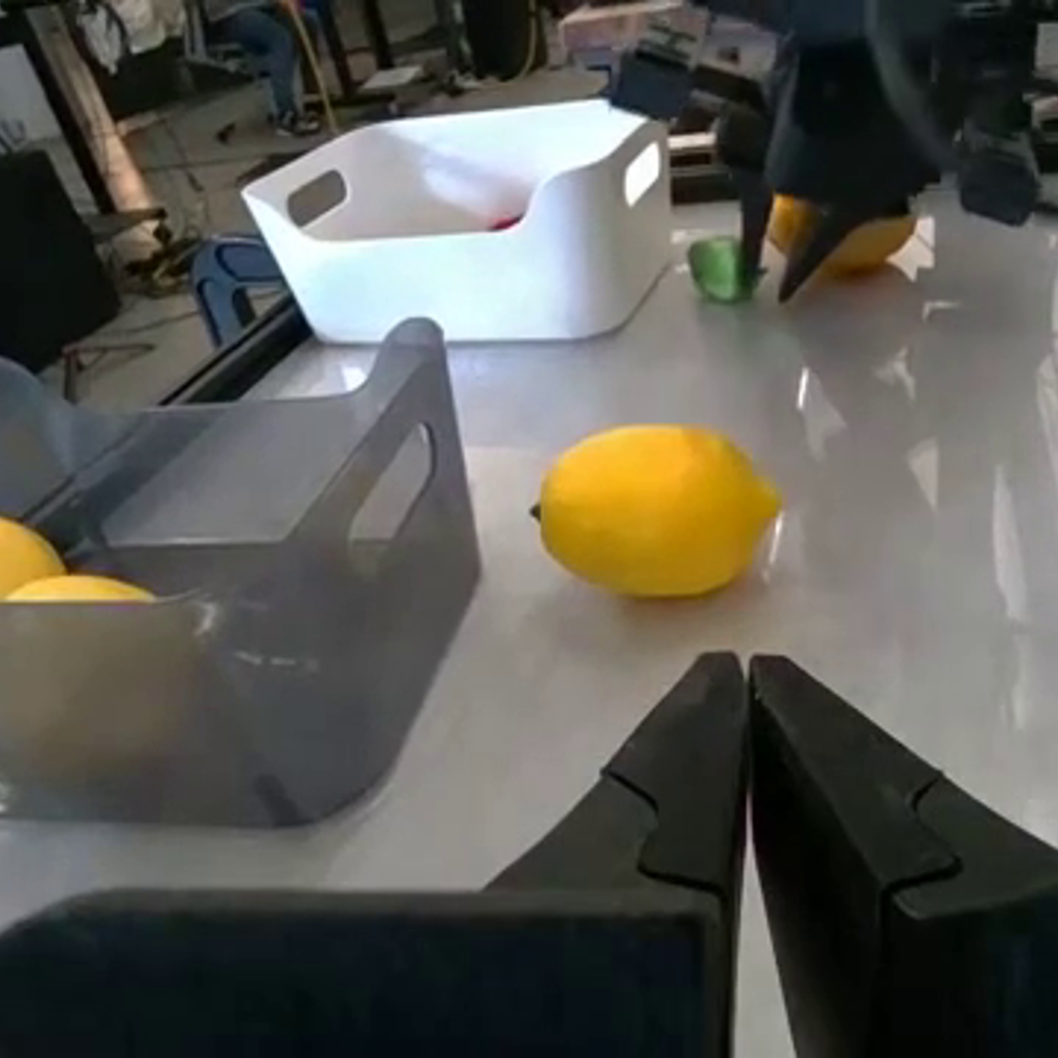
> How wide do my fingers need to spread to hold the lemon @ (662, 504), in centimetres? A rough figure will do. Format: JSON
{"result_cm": 5}
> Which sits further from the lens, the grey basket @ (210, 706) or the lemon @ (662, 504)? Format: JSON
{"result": "lemon"}
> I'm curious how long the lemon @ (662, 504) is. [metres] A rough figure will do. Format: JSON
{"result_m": 0.07}
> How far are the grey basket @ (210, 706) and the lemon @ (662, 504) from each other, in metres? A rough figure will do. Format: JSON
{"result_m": 0.12}
